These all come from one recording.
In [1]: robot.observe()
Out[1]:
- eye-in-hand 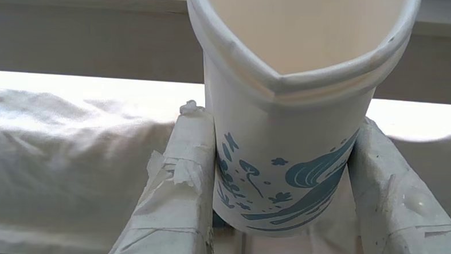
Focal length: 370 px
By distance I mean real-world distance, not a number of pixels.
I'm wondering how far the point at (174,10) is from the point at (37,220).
around 57.0 centimetres

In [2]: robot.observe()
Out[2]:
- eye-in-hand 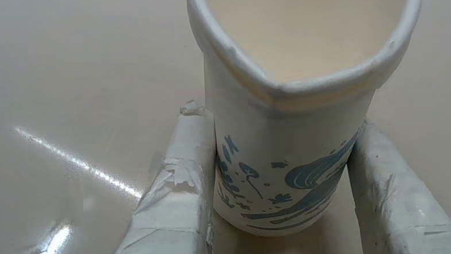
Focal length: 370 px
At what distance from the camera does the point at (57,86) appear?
around 19.4 centimetres

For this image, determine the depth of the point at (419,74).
around 19.7 centimetres

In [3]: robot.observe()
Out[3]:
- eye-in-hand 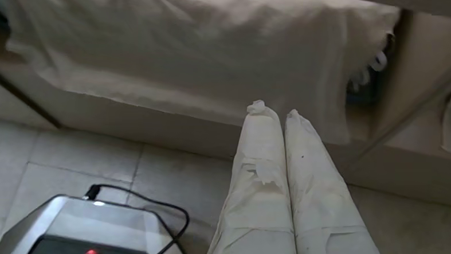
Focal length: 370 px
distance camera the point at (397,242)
around 106.1 centimetres

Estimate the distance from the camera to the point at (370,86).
around 71.5 centimetres

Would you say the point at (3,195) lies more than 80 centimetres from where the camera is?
yes

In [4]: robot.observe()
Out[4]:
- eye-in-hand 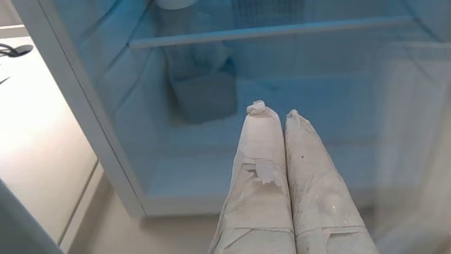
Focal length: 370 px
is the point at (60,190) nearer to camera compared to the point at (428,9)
no

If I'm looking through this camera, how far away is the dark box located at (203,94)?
around 49.8 centimetres

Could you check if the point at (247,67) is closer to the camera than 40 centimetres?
no

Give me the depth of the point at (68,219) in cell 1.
around 74.9 centimetres

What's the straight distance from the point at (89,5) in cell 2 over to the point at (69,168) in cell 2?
around 11.1 centimetres

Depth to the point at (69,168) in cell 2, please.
around 16.7 centimetres

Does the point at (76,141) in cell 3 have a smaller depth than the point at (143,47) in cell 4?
no

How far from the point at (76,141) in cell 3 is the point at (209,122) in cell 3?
around 55.0 centimetres

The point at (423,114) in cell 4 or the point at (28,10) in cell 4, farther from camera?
the point at (423,114) in cell 4

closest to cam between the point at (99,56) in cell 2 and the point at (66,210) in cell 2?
the point at (66,210) in cell 2

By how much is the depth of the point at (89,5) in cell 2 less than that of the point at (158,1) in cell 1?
16.9 centimetres

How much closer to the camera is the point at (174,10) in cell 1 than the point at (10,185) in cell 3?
73.8 centimetres

